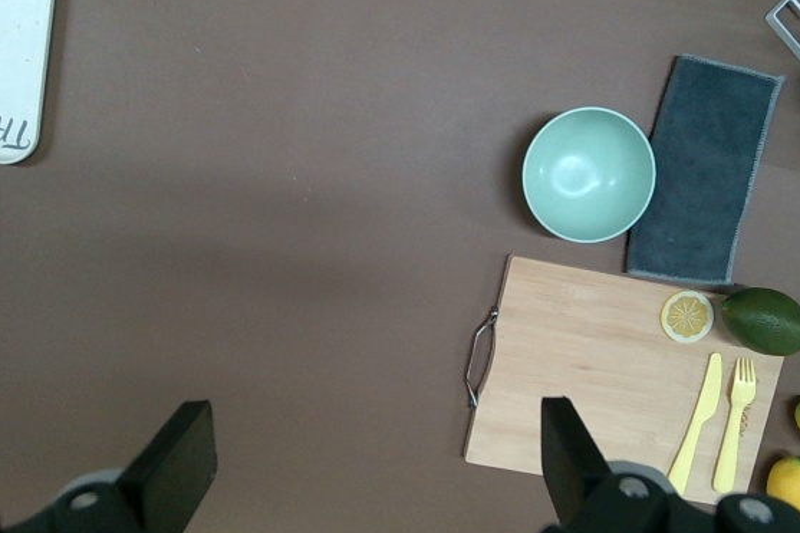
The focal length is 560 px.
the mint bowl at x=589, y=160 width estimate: 13.0 cm.
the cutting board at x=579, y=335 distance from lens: 60.0 cm.
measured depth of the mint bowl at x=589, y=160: 57.9 cm.
